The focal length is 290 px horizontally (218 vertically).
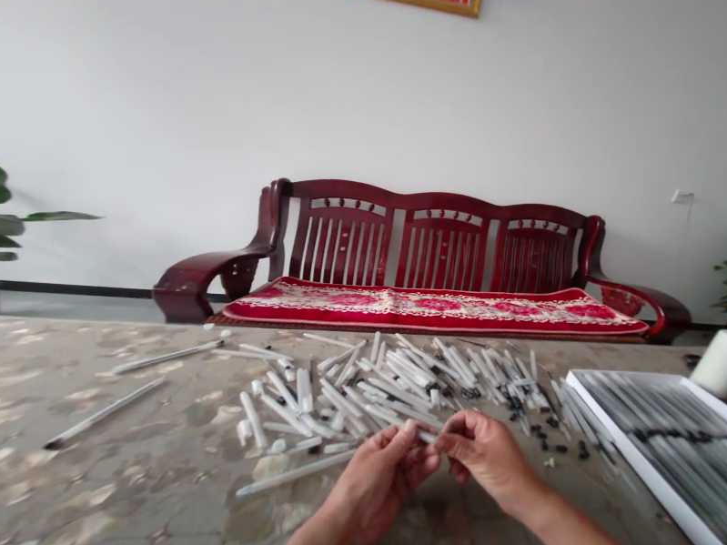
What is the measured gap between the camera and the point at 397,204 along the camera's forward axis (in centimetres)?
138.8

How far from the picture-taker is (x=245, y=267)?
130.6 centimetres

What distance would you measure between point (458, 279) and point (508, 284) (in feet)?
0.964

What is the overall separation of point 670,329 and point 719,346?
67.4cm

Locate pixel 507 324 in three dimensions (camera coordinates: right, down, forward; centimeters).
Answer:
(52.0, 25.4, 96.1)

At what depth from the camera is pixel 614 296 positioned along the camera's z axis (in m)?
1.128

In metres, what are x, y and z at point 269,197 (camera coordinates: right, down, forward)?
(-0.390, -0.445, 1.382)

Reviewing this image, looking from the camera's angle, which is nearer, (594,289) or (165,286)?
(165,286)

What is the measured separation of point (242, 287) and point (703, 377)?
1410mm

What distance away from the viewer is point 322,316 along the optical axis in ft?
3.394

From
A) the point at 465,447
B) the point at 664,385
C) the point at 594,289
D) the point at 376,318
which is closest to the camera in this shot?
the point at 465,447

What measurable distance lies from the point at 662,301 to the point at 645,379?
72.5 cm

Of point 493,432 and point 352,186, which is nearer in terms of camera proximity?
point 493,432

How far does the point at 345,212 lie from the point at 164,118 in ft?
3.809

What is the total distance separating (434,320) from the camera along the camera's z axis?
99.3 centimetres

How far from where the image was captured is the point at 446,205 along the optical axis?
1.364m

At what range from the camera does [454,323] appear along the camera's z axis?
3.216 ft

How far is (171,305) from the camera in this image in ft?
3.433

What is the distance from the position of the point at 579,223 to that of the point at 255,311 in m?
1.622

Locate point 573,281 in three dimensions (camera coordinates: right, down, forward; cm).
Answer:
(117.4, 7.8, 138.9)

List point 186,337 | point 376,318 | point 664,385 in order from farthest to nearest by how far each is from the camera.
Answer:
point 376,318 → point 186,337 → point 664,385

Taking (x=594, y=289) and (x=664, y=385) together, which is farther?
(x=594, y=289)

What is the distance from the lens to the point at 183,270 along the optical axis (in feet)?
3.473
